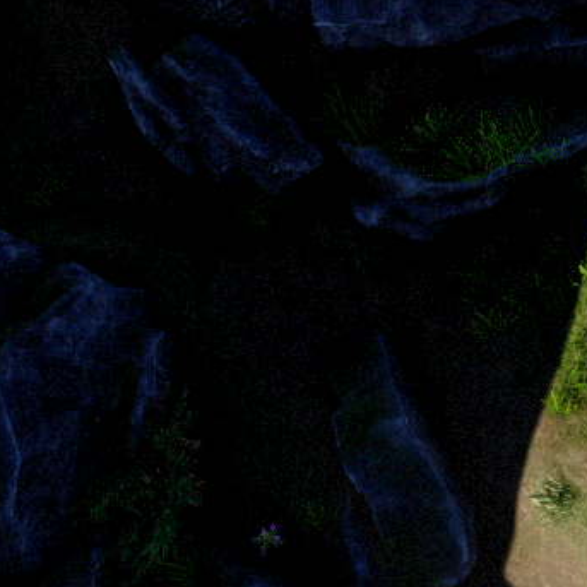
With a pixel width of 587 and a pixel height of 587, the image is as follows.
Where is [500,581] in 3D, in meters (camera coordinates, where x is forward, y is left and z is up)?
(7.36, -2.67, -3.81)

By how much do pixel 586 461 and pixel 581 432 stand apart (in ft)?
1.22

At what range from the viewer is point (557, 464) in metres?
6.91

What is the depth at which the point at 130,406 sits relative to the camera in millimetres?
7383

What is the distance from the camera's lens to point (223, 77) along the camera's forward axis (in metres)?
9.58

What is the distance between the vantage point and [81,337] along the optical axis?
7.60m

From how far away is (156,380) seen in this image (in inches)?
308

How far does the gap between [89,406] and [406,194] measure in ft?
17.5

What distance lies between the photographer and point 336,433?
7.73 metres

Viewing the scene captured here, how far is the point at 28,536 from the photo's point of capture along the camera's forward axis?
246 inches

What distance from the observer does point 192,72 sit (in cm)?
945

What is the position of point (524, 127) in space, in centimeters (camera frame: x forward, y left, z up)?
(702, -273, 198)

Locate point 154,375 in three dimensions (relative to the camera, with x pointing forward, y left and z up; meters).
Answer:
(7.84, 2.08, -1.23)

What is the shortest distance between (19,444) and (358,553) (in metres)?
4.52

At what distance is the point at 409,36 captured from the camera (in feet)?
24.8
